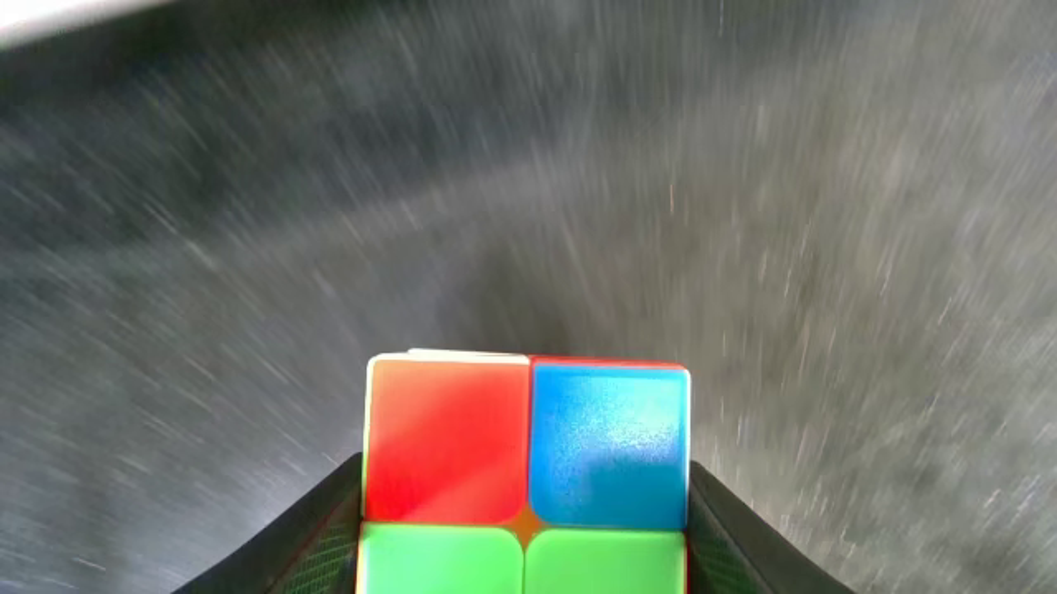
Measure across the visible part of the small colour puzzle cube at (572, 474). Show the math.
Actual size ≈ 5.0 cm
Edge pixels: (364, 471), (687, 477)
Size in the image = sqrt((687 - 364)^2 + (477 - 471)^2) = 323 px
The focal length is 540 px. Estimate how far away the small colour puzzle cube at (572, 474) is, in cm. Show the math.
Depth = focal length * actual size / size in the image = 540 * 5.0 / 323 = 8.4 cm
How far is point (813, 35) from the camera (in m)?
0.20
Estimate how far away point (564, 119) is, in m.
0.19
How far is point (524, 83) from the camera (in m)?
0.20
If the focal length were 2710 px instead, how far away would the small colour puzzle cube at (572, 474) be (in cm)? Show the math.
Depth = focal length * actual size / size in the image = 2710 * 5.0 / 323 = 42.0 cm
